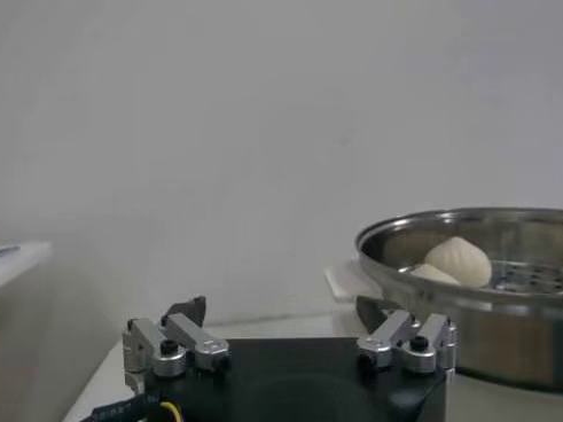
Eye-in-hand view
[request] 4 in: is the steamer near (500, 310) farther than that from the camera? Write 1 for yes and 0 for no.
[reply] 1
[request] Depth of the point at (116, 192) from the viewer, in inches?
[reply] 26.0 in
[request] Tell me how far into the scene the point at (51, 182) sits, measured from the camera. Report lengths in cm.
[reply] 64.9 cm
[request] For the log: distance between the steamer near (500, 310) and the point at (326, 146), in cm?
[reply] 45.1 cm
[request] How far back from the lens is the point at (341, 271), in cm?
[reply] 39.6 cm
